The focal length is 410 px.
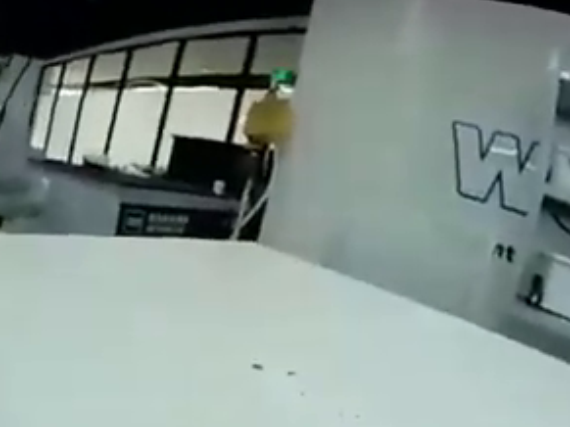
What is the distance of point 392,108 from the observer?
354.0 centimetres

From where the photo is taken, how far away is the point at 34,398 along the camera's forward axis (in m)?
0.207

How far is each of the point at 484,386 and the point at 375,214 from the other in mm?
3179

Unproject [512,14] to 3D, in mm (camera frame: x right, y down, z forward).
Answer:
(2122, -1853, 3064)

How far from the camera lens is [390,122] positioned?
11.635 feet

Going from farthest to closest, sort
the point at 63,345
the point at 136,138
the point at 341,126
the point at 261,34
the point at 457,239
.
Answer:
the point at 136,138
the point at 261,34
the point at 341,126
the point at 457,239
the point at 63,345

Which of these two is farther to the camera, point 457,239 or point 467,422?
point 457,239

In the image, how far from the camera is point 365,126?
3643 millimetres

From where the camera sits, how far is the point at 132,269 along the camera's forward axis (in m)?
0.560

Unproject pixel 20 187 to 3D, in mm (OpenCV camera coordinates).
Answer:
(-1689, -222, 2295)

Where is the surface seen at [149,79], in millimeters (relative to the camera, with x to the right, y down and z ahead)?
(-1608, -1712, 4784)

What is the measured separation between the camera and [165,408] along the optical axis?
247 mm

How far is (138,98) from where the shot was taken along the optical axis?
480.8 cm

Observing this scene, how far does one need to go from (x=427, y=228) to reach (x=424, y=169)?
49.4 centimetres

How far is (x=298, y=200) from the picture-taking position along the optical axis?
3.837 metres

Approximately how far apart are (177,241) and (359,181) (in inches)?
116.55

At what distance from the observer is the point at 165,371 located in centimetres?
30.1

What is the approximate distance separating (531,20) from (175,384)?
406.2 centimetres

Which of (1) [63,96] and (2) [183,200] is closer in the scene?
(2) [183,200]

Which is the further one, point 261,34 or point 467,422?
point 261,34

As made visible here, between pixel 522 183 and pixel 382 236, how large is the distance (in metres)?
1.317

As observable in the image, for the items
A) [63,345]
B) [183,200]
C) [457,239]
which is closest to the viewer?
[63,345]

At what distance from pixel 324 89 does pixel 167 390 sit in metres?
3.809
